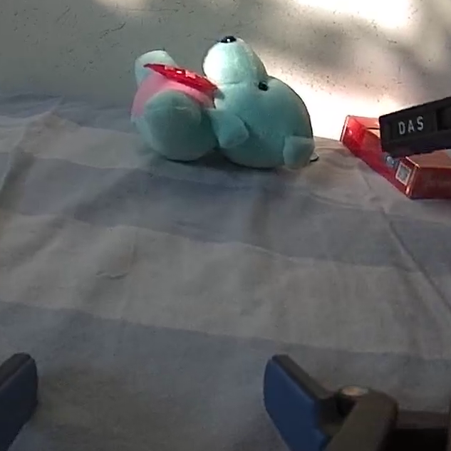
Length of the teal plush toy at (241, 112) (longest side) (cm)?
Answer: Probably 9.8 cm.
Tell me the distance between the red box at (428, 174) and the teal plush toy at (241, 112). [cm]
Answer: It's about 14.0 cm.
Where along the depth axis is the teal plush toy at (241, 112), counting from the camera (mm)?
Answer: Close to 282 mm.
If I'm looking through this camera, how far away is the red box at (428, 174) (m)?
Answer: Somewhere near 0.315 m.
